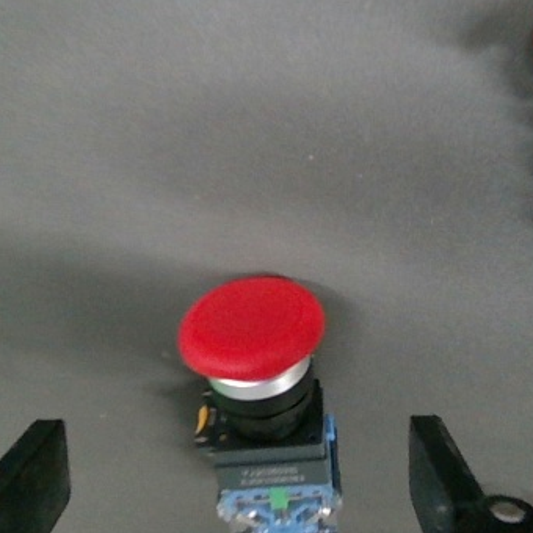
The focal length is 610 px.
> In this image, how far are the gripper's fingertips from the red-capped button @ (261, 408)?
1.7 cm
